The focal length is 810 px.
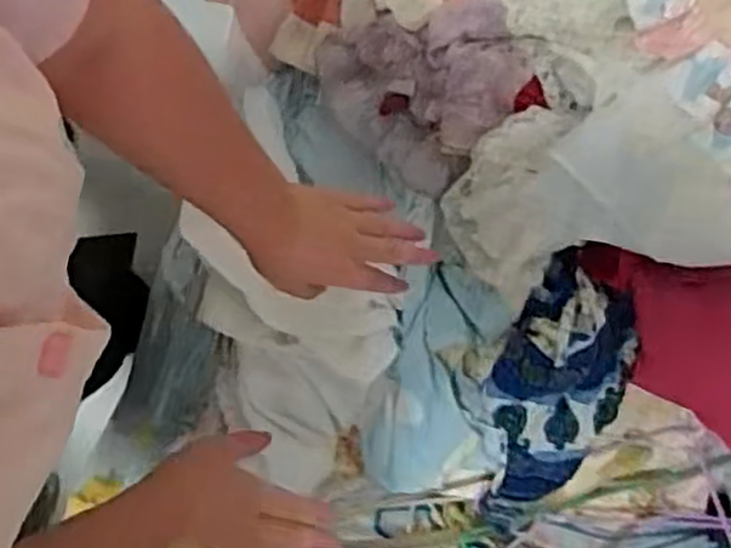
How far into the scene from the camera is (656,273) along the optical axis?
0.746 metres

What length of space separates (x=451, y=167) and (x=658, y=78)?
0.628 feet

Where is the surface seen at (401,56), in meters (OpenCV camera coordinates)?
(0.033, -0.203, 0.745)

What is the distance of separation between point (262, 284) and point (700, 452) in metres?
0.490

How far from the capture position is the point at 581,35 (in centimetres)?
70.6

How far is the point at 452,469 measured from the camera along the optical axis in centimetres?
80.2

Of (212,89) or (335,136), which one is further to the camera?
(335,136)

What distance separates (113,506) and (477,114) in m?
0.451

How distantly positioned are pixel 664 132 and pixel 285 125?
1.205ft

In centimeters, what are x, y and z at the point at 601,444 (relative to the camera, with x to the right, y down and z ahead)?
(23.0, 16.4, 84.2)

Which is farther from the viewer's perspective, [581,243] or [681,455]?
[681,455]

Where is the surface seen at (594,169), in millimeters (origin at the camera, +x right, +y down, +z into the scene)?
(186, -88, 680)

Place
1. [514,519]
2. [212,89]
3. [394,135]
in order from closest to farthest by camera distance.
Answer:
[212,89] → [394,135] → [514,519]

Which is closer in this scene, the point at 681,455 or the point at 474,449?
the point at 474,449

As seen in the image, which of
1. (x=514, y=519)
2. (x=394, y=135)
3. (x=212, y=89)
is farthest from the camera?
(x=514, y=519)

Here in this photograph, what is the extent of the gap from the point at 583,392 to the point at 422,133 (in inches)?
10.66

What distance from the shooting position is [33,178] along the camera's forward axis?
10.80 inches

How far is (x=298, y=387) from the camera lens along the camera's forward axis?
77.0 cm

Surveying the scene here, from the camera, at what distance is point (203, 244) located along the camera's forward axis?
0.727m

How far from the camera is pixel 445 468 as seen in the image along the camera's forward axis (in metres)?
0.794

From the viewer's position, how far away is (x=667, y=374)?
0.738 metres

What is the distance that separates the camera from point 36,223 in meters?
0.275

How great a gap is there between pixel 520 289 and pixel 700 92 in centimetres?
21.5
